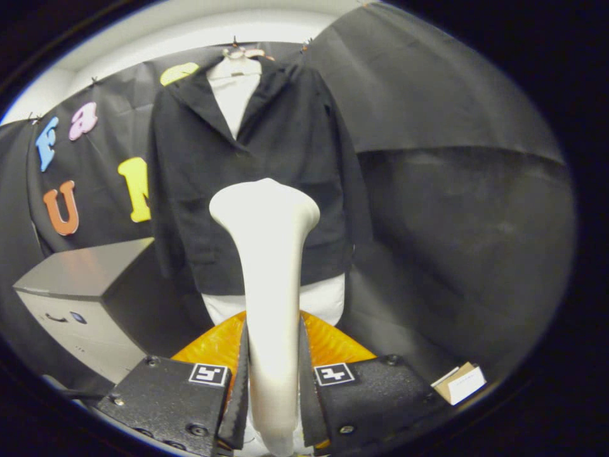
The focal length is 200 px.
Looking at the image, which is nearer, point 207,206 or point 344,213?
point 207,206

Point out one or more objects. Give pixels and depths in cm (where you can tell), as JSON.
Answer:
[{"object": "grey cabinet", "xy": [87, 285]}, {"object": "white garment steamer", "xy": [271, 266]}, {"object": "small cardboard box", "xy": [461, 383]}, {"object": "black jacket", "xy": [271, 171], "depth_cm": 37.7}]

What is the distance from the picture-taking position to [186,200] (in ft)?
1.16

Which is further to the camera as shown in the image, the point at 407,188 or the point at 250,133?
the point at 407,188

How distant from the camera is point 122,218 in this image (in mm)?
637

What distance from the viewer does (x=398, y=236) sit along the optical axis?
572 millimetres

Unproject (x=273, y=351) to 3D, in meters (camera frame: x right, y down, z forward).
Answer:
(-0.015, 0.077, 0.092)

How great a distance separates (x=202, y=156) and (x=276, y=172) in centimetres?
15.2

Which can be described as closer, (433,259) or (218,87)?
(218,87)

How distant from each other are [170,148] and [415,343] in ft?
3.48

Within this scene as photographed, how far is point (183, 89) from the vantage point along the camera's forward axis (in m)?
0.29

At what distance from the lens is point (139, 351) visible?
9.43 inches

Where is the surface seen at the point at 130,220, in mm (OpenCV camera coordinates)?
(-756, -45, 658)

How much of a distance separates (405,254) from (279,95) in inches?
23.36

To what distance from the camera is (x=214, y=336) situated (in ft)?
0.30

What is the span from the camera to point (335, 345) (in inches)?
3.58

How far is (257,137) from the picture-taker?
14.12 inches

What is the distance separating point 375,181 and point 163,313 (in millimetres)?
753
